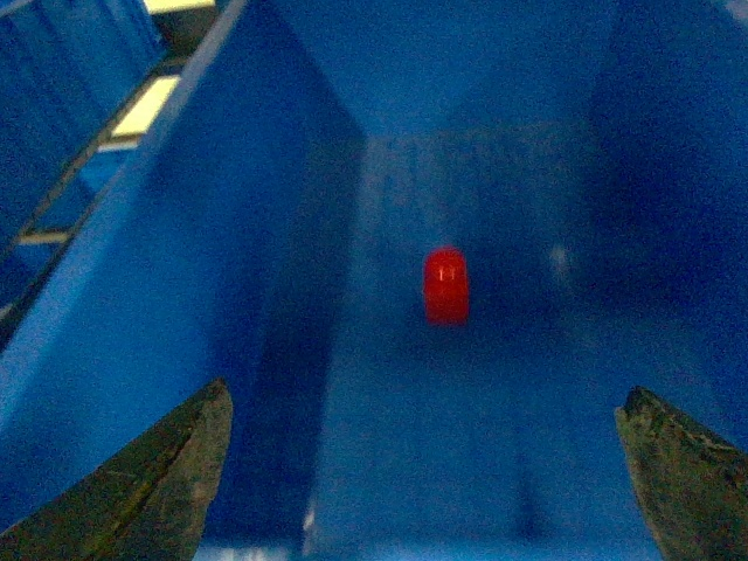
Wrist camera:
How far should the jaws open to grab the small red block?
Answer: 0.031 m
